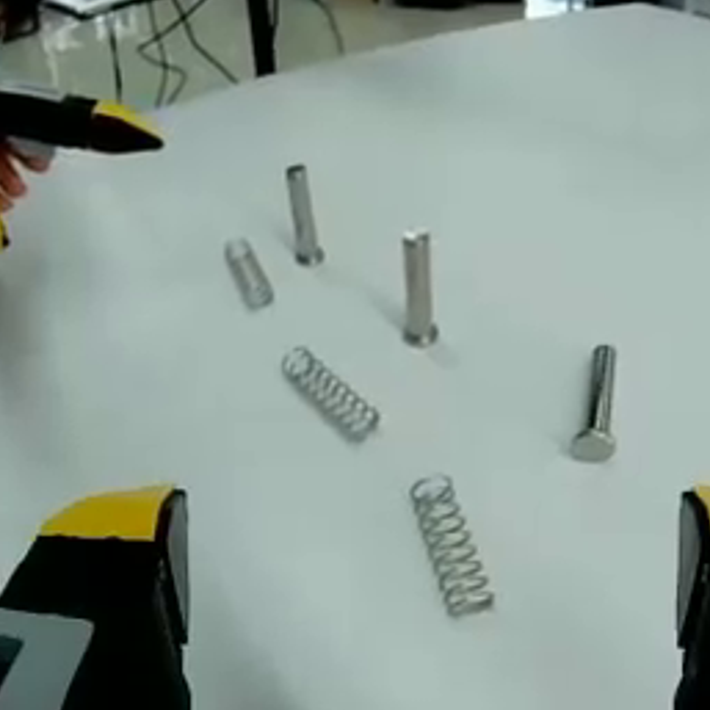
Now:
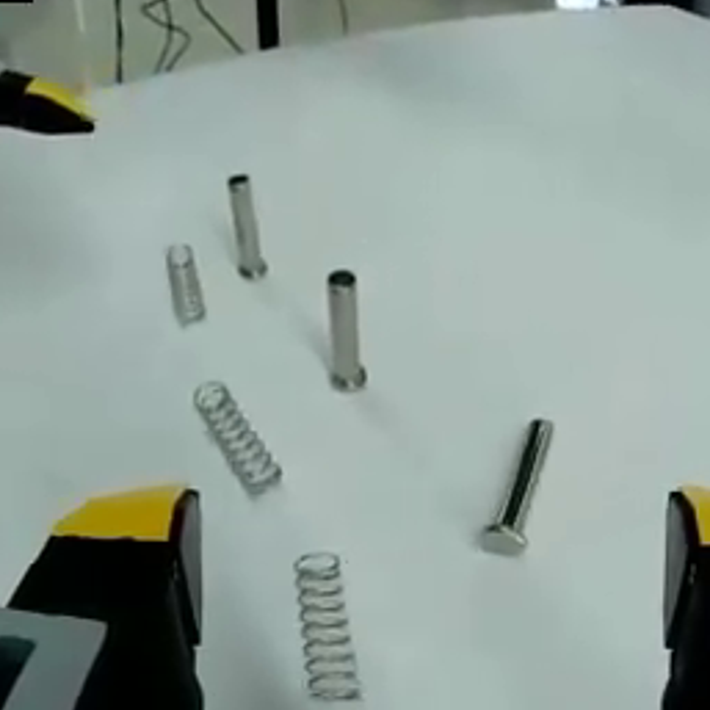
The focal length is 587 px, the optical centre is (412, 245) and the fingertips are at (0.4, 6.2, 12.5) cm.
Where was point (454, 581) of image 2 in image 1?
[554, 489]
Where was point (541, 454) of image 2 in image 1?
[609, 373]
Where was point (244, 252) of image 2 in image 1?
[302, 240]
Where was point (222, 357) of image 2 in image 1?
[296, 332]
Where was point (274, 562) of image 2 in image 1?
[381, 498]
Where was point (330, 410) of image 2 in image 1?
[408, 363]
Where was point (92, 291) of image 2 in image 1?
[157, 291]
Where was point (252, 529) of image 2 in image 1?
[354, 472]
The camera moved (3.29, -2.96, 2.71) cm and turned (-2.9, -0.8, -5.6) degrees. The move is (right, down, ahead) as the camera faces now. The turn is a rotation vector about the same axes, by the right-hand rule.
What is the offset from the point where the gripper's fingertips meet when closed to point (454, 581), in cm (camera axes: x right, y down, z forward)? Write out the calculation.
In image 1: (554, 489)
Lens distortion: too large to triangulate
Depth ≈ 17.6 cm
Right of the camera ≈ 1.4 cm
Down from the camera ≈ 11.5 cm
Offset = (right, down, depth) − fingertips = (1.4, 11.5, 17.6) − (0.4, 6.2, 12.5) = (1.0, 5.3, 5.1) cm
Between the fingers? no
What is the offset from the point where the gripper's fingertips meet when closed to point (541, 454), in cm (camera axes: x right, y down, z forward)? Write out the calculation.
In image 1: (609, 373)
Lens distortion: large, but it mostly cancels out here
Without the rotation = (609, 373) rotated by (2.9, 0.8, 5.6) degrees = (604, 362)
Disparity in y = 362 − 454 = -92 px
Pixels from centre = 362 − 245 = 117 px
Depth = (focal length × move down − pixels from centre × move ahead) ÷ disparity = (587 × (-2.96) − 117 × 2.71) ÷ (-92) = (-1737.52 − 317.07) ÷ (-92) = -2054.59 ÷ (-92) = 22.3 cm
Right of the camera ≈ 5.3 cm
Down from the camera ≈ 8.5 cm
Offset = (right, down, depth) − fingertips = (5.3, 8.5, 22.3) − (0.4, 6.2, 12.5) = (4.9, 2.3, 9.8) cm
Between the fingers? no
